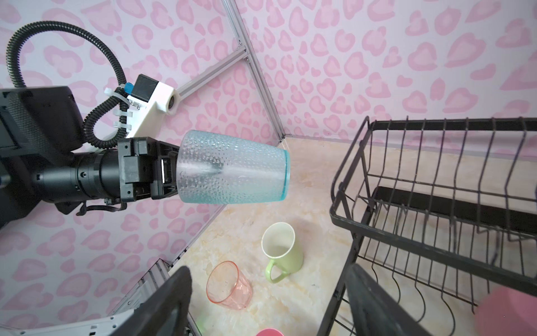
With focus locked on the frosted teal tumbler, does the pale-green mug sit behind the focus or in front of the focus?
behind the focus

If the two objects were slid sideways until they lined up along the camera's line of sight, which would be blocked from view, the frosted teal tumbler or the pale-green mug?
the pale-green mug

